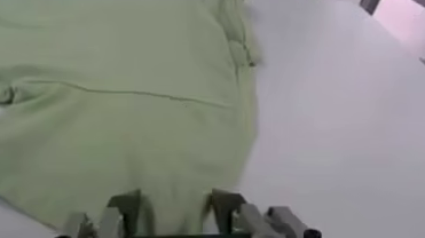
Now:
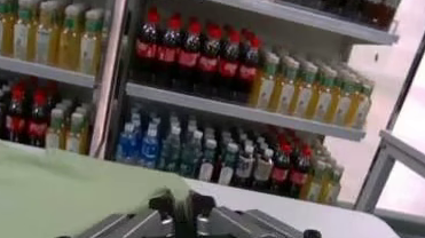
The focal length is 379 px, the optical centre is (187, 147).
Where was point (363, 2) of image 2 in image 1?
out of view
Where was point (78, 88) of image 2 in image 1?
out of view
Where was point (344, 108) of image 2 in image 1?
out of view
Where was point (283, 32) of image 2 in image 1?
out of view
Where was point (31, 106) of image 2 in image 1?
out of view
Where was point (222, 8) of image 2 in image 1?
out of view
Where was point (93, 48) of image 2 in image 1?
out of view
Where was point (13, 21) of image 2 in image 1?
out of view
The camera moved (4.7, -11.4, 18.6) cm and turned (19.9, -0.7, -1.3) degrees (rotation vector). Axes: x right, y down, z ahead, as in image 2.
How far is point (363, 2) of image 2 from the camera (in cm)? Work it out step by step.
Same point in image 1: out of view, so can't triangulate
Depth ≈ 129.6 cm
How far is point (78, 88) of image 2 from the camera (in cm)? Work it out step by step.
Same point in image 1: out of view, so can't triangulate
Depth ≈ 146.6 cm
